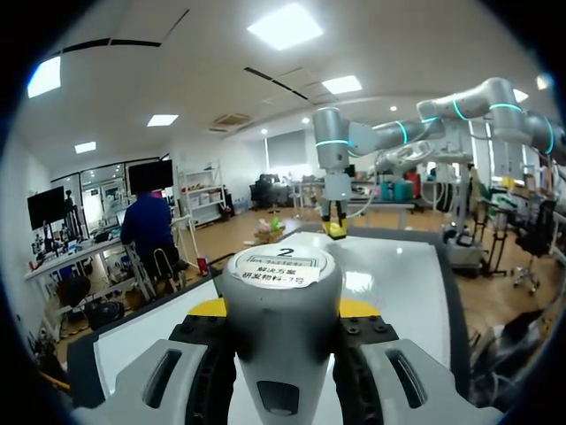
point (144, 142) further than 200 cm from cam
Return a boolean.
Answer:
True
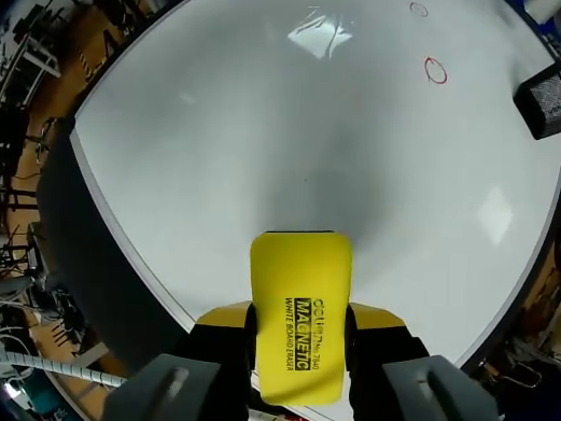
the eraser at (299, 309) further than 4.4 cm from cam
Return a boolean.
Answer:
True
